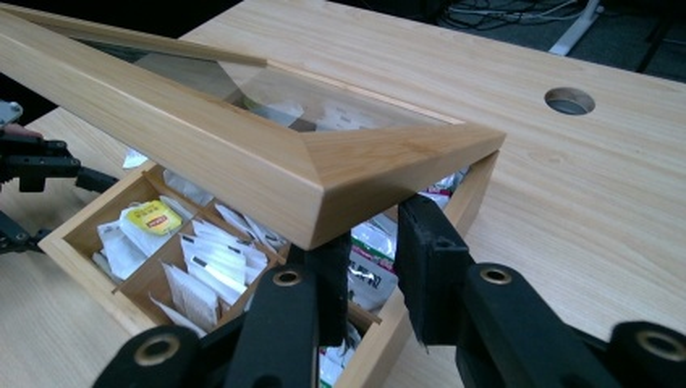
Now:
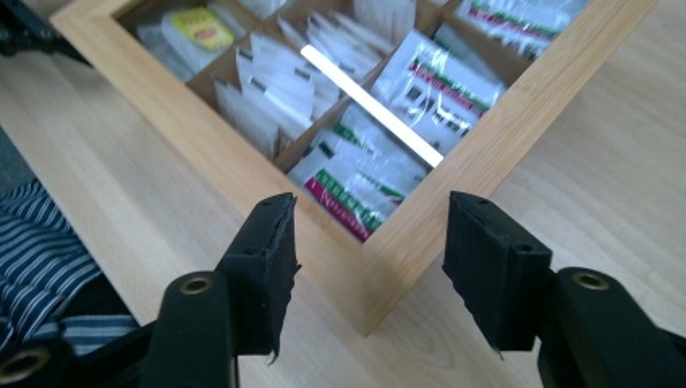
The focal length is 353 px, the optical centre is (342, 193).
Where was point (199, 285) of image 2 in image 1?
on the gripper
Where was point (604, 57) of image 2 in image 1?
[462, 205]
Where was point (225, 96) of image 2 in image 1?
[172, 273]
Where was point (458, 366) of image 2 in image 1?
out of view
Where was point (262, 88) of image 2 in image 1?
[203, 263]
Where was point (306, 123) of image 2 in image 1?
[241, 289]
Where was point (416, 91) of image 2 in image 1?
hidden
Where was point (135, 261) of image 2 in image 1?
out of view
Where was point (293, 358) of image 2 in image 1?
out of view
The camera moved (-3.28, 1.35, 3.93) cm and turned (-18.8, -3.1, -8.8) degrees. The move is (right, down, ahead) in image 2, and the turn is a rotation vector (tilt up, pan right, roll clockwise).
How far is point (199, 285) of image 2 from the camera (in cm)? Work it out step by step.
In image 1: it moves with the camera, so can't triangulate
Depth ≈ 6.7 cm
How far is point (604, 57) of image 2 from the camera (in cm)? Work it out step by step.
In image 1: (462, 205)
Lens distortion: small
Corrected for the turn = (462, 205) rotated by (18.8, 3.1, 8.8) degrees = (494, 107)
Parallax in x = 494 − 604 = -110 px
Pixels from centre = 494 − 342 = 152 px
Depth = (focal length × move right − pixels from centre × move ahead) ÷ parallax = (353 × (-3.28) − 152 × 3.93) ÷ (-110) = (-1157.84 − 597.36) ÷ (-110) = -1755.2 ÷ (-110) = 16.0 cm
